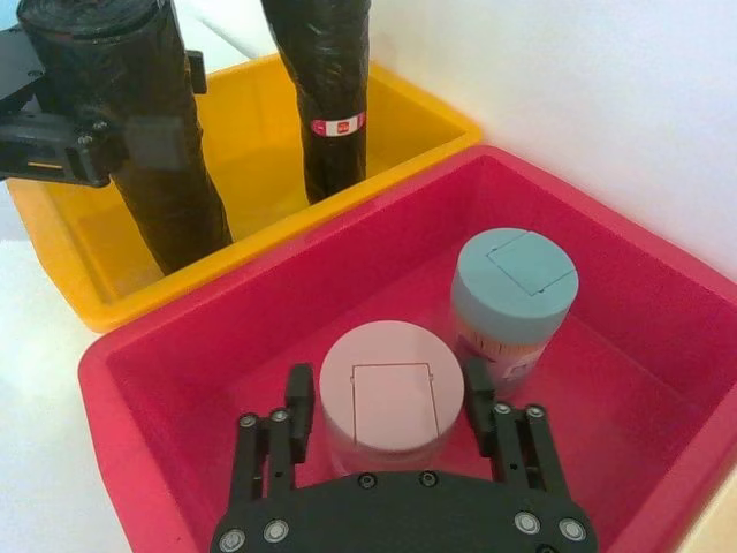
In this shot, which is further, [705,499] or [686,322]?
[686,322]

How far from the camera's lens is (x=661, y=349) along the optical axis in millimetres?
231

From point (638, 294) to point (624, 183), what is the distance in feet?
0.194

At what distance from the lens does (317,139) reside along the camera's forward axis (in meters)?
0.278

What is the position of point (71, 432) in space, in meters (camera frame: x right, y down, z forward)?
(-0.150, 0.078, 0.224)

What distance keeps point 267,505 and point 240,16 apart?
0.519 meters

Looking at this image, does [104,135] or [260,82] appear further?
[260,82]

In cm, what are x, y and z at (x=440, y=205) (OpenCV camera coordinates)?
(4.1, -4.2, 26.7)

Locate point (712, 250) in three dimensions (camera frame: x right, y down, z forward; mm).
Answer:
(167, -13, 219)

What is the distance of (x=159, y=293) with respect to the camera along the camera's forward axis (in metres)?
0.192

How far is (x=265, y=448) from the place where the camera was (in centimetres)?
13.4

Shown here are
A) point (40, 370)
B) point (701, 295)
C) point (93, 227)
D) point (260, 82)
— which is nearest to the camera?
point (701, 295)

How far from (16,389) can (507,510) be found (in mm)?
261

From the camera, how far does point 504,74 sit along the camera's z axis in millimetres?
265

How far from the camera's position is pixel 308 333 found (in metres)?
0.257

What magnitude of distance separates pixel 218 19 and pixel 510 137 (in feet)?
1.382

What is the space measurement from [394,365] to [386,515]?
65 millimetres

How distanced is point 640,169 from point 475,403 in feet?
0.537

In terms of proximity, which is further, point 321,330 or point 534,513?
point 321,330

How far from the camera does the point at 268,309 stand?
0.222 metres

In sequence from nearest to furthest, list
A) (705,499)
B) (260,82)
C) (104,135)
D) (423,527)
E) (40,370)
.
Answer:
(423,527), (705,499), (104,135), (40,370), (260,82)

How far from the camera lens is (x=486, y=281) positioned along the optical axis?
182 mm

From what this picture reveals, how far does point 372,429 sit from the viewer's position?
5.68 inches
